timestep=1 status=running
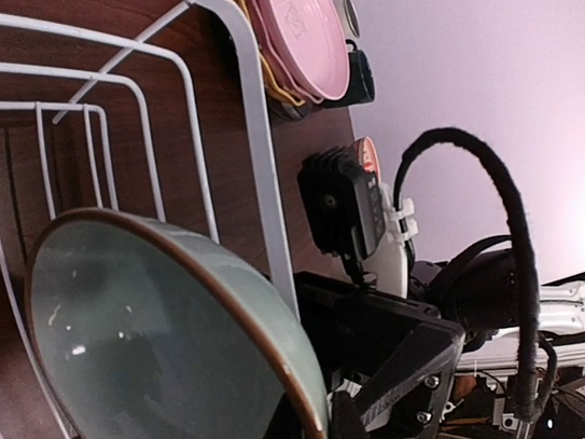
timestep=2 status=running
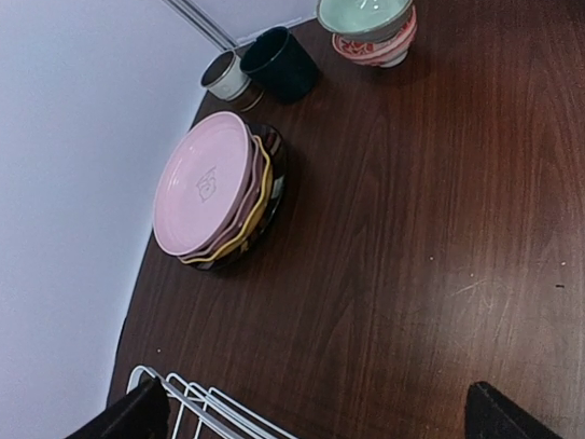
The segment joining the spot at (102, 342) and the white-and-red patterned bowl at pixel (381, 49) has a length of sixty-five centimetres.
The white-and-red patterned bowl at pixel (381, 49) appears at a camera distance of thirty-seven centimetres.
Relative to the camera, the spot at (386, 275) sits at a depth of thirty-three centimetres.
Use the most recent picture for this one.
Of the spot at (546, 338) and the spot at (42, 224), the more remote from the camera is the spot at (42, 224).
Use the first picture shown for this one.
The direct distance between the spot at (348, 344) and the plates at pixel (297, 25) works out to thirty-five centimetres.
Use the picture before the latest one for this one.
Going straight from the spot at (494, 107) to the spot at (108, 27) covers seventy-three centimetres.
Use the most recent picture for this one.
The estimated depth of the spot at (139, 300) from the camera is fifty-eight centimetres.
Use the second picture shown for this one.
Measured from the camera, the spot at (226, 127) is forty-seven centimetres away.
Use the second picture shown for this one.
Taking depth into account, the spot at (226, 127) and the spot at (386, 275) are twenty-eight centimetres apart.
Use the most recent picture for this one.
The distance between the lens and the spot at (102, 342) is fifty-eight centimetres.
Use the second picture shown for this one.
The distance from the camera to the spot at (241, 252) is forty-four centimetres.
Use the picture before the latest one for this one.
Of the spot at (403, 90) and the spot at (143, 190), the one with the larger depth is the spot at (403, 90).
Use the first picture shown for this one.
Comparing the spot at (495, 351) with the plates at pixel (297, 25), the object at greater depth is the spot at (495, 351).
